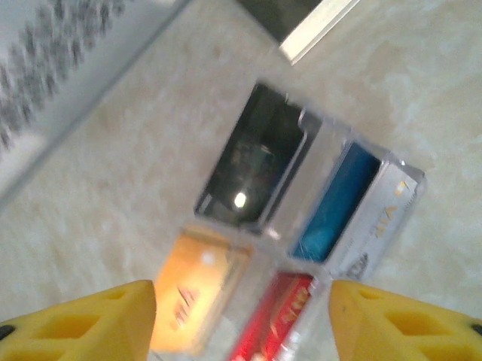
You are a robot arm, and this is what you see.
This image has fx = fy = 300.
Q: From the camera, how far is the black card at (254, 159)?
A. 66.6 centimeters
B. 10.0 centimeters
C. 18.9 centimeters
D. 35.4 centimeters
A: C. 18.9 centimeters
Q: From the camera, how far is the red card at (273, 323)?
A. 21.2 centimeters
B. 44.1 centimeters
A: A. 21.2 centimeters
Q: From the camera, how far is the orange card at (197, 289)?
A. 51.5 centimeters
B. 32.3 centimeters
C. 20.2 centimeters
D. 12.6 centimeters
A: C. 20.2 centimeters
Q: From the camera, how far is the blue card at (337, 201)?
A. 33.7 centimeters
B. 19.7 centimeters
C. 98.2 centimeters
D. 57.5 centimeters
A: B. 19.7 centimeters
